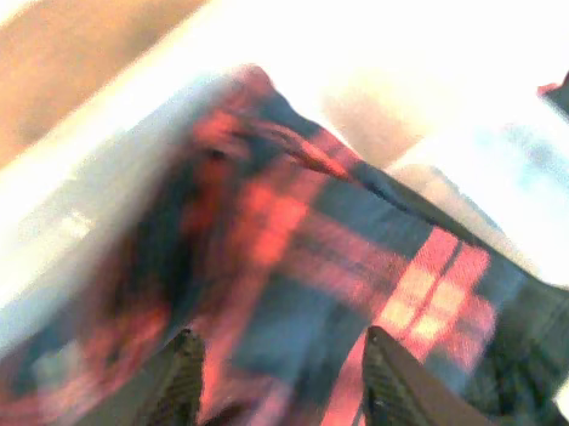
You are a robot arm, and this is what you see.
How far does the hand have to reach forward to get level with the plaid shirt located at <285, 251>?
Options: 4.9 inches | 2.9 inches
2.9 inches
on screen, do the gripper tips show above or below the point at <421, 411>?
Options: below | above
above
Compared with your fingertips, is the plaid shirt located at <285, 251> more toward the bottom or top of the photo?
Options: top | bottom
top
